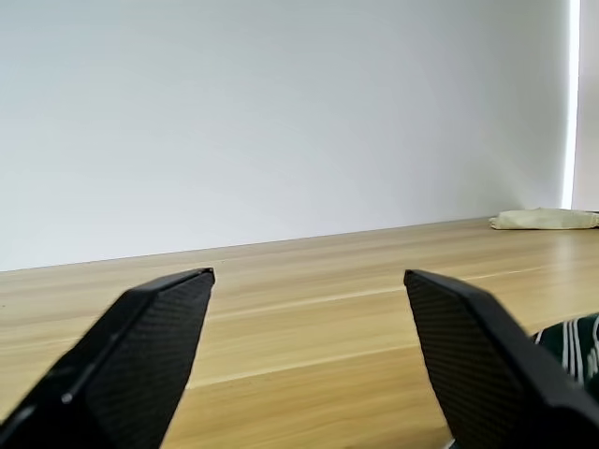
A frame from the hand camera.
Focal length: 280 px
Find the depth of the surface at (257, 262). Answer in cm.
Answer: Roughly 47.8 cm.
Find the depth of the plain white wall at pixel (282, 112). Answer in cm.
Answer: Roughly 57.4 cm.
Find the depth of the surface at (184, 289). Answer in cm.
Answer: Roughly 8.0 cm.
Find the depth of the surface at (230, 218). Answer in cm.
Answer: Roughly 60.4 cm.
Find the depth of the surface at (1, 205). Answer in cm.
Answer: Roughly 52.0 cm.
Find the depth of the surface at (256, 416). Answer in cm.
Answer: Roughly 16.7 cm.
